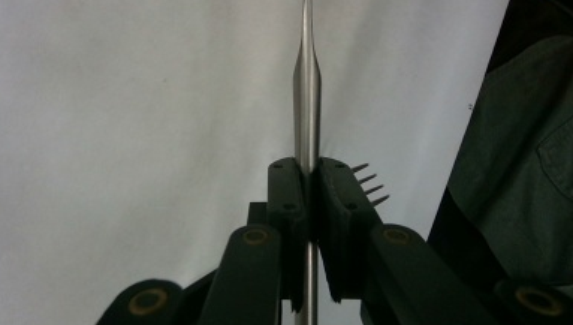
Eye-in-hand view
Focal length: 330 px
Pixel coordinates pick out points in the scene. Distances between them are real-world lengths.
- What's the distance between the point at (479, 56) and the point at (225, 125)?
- 13.7 cm.
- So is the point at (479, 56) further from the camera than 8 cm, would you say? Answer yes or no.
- Yes.
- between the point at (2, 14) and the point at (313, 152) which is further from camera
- The point at (2, 14).
